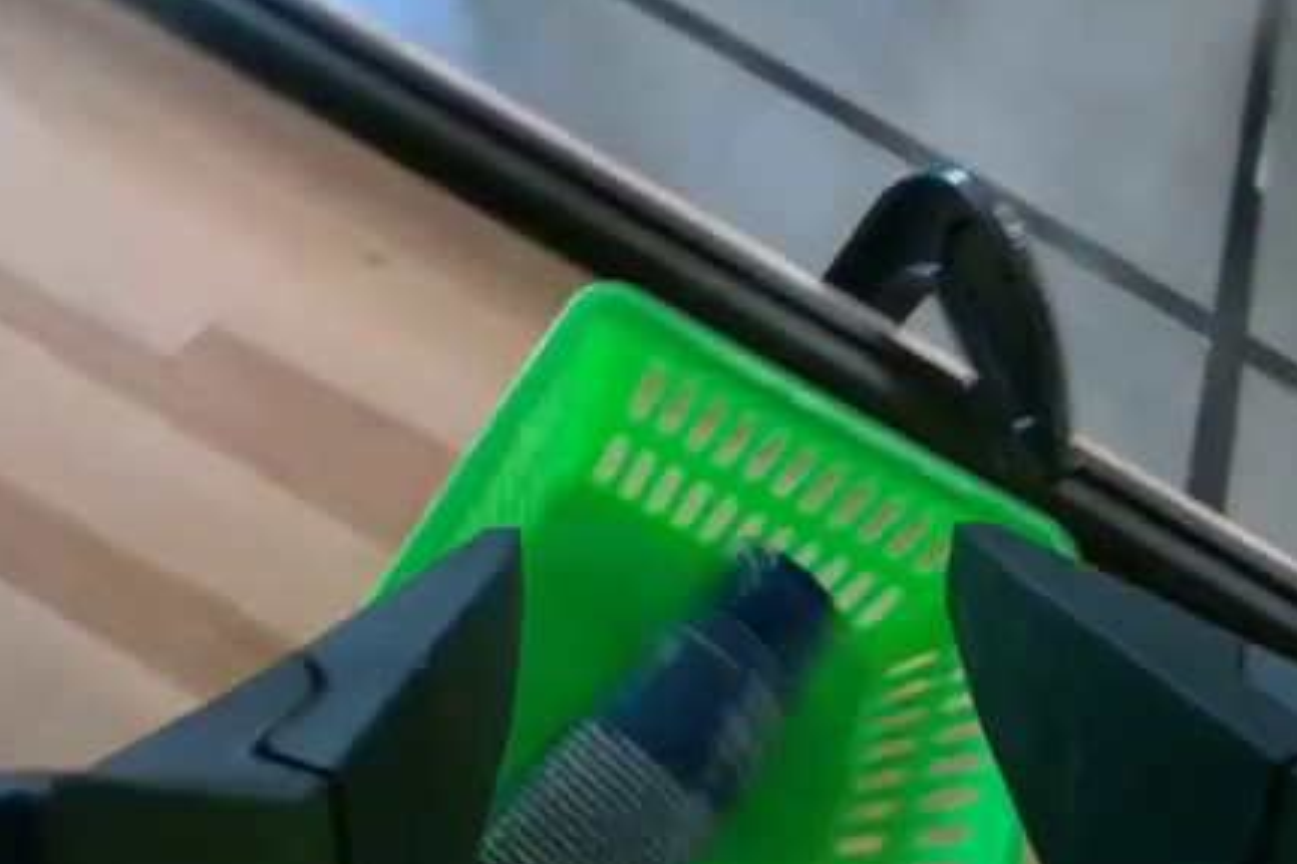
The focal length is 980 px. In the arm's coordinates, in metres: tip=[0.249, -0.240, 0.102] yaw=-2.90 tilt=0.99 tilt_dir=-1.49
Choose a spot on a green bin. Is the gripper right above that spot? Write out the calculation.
Green bin: pixel (714, 438)
Where the gripper would land: (610, 748)
Gap right in the picture ≈ 0.017 m
Gap up in the picture ≈ 0.060 m
Picture right, in the arm's axes = (cos(yaw), sin(yaw)) = (cos(-2.90), sin(-2.90)) = (-0.971, -0.239)
Picture up, in the arm's axes = (-sin(yaw), cos(yaw)) = (0.239, -0.971)
Move = gap right × picture right + gap up × picture up = 0.017 × (-0.971, -0.239) + 0.060 × (0.239, -0.971) = (-0.002, -0.062) m
New position = tip + move = (0.249, -0.240) + (-0.002, -0.062) = (0.247, -0.302) m
Distance to move = √((-0.002)² + (-0.062)²) = 0.062 m
Lined up (within 0.02 m)? 0.062 ≥ 0.02, so no
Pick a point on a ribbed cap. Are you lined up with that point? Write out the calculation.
Ribbed cap: pixel (780, 603)
Where the gripper would land: (610, 748)
Gap right in the picture ≈ 0.034 m
Gap up in the picture ≈ 0.030 m
Picture right, in the arm's axes = (cos(yaw), sin(yaw)) = (cos(-2.90), sin(-2.90)) = (-0.971, -0.239)
Picture up, in the arm's axes = (-sin(yaw), cos(yaw)) = (0.239, -0.971)
Move = gap right × picture right + gap up × picture up = 0.034 × (-0.971, -0.239) + 0.030 × (0.239, -0.971) = (-0.026, -0.037) m
New position = tip + move = (0.249, -0.240) + (-0.026, -0.037) = (0.223, -0.277) m
Distance to move = √((-0.026)² + (-0.037)²) = 0.045 m
Lined up (within 0.02 m)? 0.045 ≥ 0.02, so no
